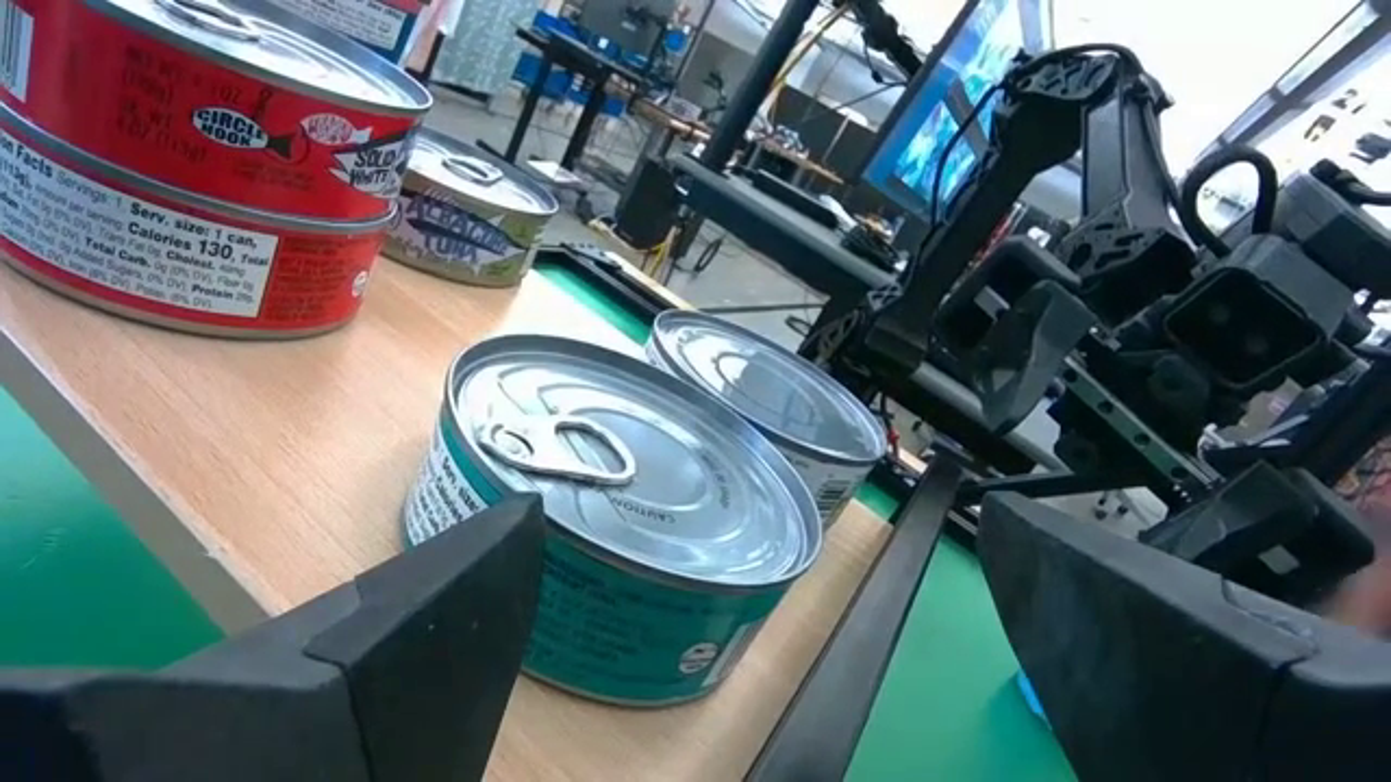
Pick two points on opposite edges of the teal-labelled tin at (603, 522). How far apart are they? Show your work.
Actual size: about 7.3 cm
Edges: (445, 401), (754, 637)
Size in the image = sqrt((754 - 445)^2 + (637 - 401)^2) = 389 px
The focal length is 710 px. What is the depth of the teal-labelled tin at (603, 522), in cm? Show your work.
Distance from the camera = focal length * actual size / size in the image = 710 * 7.3 / 389 = 13.3 cm
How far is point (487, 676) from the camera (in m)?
0.085
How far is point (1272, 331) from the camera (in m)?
0.292
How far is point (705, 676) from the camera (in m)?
0.135
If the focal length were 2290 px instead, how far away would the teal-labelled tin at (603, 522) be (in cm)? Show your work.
Distance from the camera = focal length * actual size / size in the image = 2290 * 7.3 / 389 = 43.0 cm
